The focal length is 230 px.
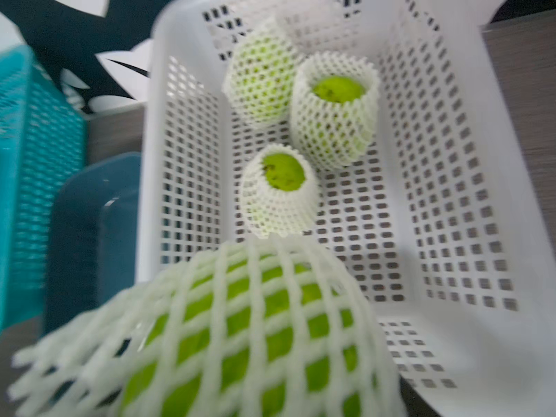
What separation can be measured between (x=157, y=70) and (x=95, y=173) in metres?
0.148

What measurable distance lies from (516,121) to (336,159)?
183 mm

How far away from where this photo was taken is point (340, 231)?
0.844ft

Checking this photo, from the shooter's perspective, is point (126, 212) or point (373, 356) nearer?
point (373, 356)

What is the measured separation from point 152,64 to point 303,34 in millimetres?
166

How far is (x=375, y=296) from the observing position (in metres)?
0.234

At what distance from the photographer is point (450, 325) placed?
0.191 metres

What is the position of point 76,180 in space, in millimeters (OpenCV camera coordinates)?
(-249, -32, 272)

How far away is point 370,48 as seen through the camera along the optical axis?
0.896ft

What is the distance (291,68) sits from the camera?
0.225m

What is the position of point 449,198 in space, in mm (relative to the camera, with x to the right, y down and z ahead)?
(134, -7, 192)

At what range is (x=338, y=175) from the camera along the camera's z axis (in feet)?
0.875

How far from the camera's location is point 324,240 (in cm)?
25.9

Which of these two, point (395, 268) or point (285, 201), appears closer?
point (285, 201)

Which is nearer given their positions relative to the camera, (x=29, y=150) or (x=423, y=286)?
(x=423, y=286)

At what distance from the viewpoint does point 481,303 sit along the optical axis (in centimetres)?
16.9

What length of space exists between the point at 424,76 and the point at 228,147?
0.214 m

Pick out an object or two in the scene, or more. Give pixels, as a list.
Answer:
- custard apple (241,324)
